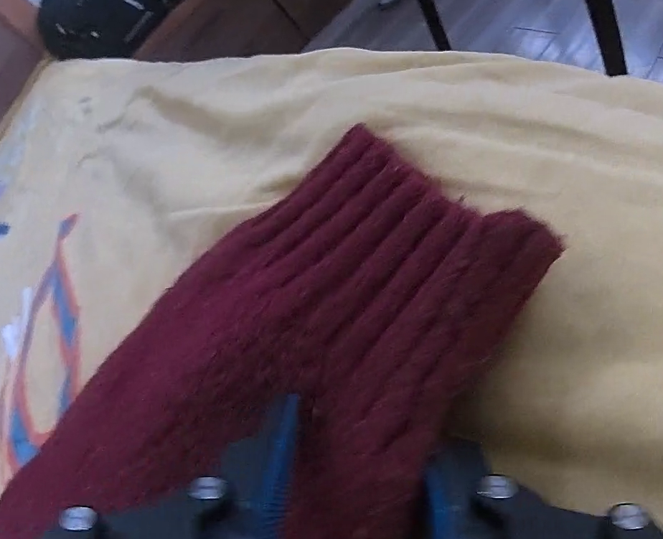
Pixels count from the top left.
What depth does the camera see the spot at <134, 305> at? ~217 mm
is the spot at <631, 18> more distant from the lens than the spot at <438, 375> yes
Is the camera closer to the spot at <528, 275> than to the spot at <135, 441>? yes
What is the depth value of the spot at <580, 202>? ~109 mm
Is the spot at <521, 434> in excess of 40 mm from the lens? yes
